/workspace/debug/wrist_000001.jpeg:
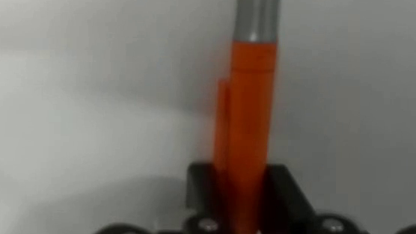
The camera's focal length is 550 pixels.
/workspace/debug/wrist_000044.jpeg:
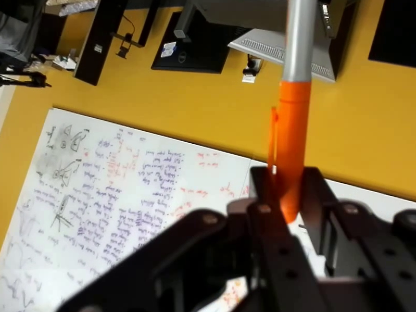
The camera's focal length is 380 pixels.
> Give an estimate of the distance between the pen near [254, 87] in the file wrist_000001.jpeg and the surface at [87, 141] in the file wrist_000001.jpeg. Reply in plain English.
It's about 5.0 cm.
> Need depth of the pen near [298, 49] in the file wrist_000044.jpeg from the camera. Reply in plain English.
14.4 cm or so.
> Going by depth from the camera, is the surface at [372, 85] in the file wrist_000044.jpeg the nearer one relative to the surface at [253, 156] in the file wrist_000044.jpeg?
Yes
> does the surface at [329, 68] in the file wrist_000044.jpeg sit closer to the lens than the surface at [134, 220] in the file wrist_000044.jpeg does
Yes
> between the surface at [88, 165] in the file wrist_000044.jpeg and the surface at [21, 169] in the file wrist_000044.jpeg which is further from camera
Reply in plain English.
The surface at [21, 169] in the file wrist_000044.jpeg sits farther back.
